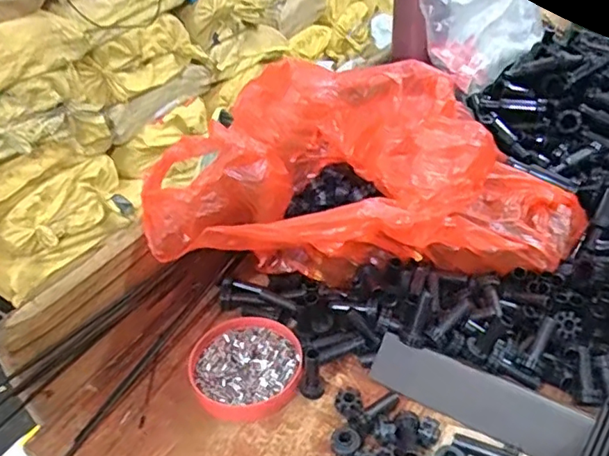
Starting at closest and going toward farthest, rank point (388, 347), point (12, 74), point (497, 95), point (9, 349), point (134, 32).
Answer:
point (9, 349), point (388, 347), point (497, 95), point (12, 74), point (134, 32)

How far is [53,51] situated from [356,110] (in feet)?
3.546

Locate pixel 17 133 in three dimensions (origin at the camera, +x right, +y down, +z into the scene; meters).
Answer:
(-0.695, -0.228, 1.350)

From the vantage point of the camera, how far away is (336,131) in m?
0.452

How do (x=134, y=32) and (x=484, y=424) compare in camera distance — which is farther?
(x=134, y=32)

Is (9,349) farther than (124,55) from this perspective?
No

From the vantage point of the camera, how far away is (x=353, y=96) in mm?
452

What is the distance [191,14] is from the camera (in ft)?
5.400

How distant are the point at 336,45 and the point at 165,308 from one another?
6.852 ft

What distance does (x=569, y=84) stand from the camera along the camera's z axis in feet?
1.986

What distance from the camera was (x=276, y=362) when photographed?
1.358 feet

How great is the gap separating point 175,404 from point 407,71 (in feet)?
1.050

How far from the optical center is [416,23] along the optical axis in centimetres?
62.0

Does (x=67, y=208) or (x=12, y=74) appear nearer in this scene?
(x=12, y=74)

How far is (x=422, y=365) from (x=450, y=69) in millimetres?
342

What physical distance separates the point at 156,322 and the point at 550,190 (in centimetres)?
35.4

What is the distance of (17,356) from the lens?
1.165ft

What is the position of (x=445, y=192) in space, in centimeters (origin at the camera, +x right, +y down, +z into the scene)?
(9.3, -2.3, 37.0)

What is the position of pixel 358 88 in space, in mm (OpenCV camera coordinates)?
(44, -113, 452)

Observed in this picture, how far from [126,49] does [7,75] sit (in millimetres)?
337

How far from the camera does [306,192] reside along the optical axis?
1.684 feet

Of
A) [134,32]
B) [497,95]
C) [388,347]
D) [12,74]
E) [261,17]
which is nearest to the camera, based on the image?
[388,347]

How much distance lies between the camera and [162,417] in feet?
1.282
